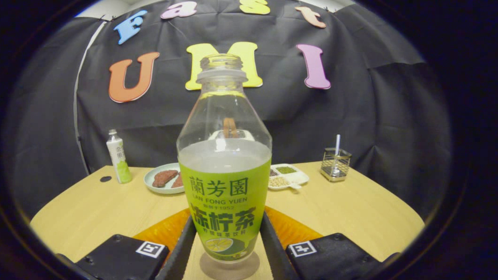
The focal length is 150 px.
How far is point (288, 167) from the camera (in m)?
0.517
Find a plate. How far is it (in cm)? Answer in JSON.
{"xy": [166, 190], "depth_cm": 37.5}
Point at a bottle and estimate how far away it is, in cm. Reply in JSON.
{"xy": [224, 139], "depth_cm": 8.0}
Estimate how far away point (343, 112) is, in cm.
61.3
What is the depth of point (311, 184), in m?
0.413
